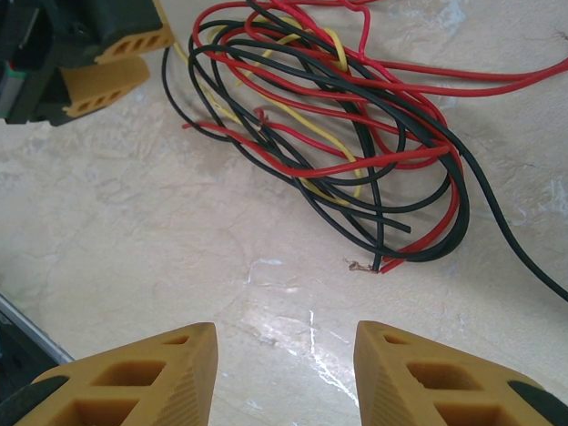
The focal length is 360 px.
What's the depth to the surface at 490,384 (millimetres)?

Approximately 63 millimetres.

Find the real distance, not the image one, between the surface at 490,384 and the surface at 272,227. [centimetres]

It comes to 16.3 centimetres.

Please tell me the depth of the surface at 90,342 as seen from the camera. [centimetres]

Depth: 27.8 centimetres.

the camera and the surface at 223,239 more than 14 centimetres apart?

yep

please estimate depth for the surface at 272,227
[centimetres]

Looks like 21.9 centimetres.

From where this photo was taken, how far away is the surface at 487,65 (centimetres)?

It's about 17.6 centimetres away.

